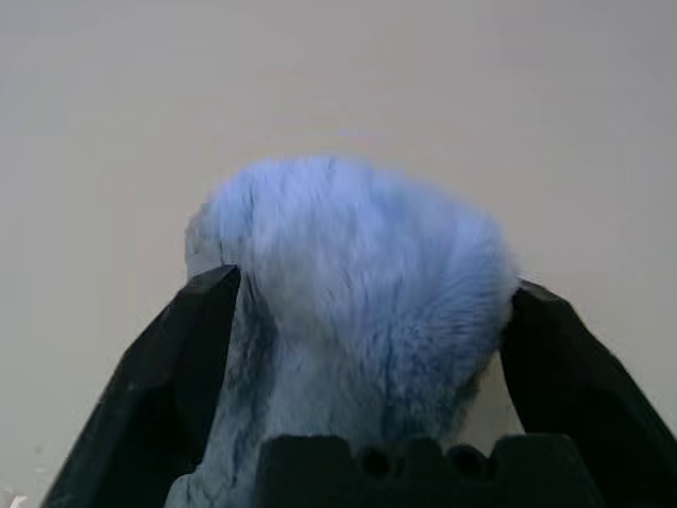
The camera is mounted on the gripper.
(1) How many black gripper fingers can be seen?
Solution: There are two black gripper fingers.
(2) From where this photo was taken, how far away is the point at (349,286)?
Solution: 116 mm
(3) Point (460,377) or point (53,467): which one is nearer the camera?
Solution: point (460,377)
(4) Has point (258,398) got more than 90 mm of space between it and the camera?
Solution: yes
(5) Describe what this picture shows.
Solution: A fluffy blue-grey item is between the two black fingers of a gripper, against a plain pale background.
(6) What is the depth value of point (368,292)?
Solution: 115 mm
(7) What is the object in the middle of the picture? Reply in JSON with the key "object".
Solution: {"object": "something soft and furry, light blue-grey in colour"}
